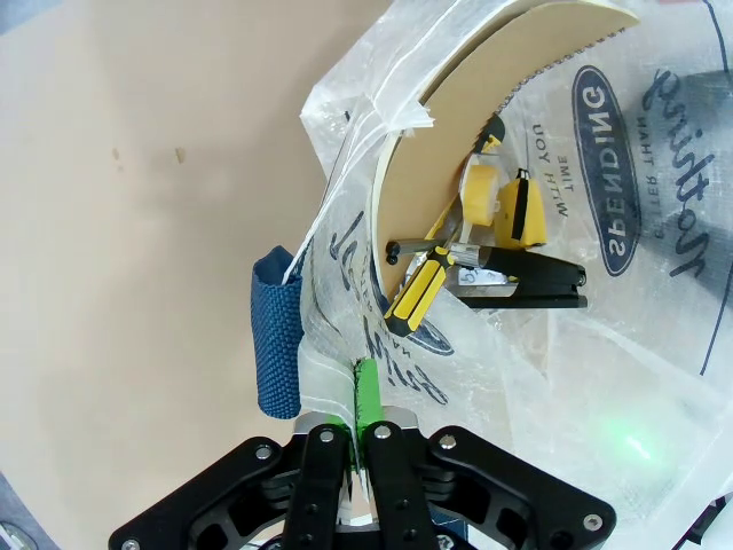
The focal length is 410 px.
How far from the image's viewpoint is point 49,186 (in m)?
0.270

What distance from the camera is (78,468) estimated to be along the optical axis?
32.7cm

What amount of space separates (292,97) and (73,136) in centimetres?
19.3

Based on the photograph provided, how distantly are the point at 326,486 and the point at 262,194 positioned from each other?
0.274 m

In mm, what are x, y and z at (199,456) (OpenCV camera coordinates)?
(-169, 155, 355)

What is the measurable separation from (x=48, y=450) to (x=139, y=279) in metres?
0.226

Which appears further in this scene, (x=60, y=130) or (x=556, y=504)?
(x=60, y=130)

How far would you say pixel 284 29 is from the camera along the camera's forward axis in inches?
11.32

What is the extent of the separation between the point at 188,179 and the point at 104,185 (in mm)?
76

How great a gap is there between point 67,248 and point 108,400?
14.4 cm

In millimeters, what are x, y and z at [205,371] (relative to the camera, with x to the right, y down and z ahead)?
(-149, 66, 339)

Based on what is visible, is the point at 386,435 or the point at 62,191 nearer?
the point at 386,435

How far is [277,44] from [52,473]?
18.94 inches

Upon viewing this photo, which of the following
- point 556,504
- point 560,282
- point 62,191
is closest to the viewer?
point 556,504

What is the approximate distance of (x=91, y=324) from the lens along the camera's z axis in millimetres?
305

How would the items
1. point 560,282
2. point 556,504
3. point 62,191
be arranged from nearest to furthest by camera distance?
point 556,504 < point 560,282 < point 62,191

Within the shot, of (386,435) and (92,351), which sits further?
(92,351)

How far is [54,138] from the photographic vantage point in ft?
0.856

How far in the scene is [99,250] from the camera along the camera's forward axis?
0.294 meters

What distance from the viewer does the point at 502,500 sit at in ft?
0.289

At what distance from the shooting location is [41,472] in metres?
0.316

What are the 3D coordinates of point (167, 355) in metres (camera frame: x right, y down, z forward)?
(-0.181, 0.052, 0.328)

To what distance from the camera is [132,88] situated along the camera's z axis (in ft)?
0.886
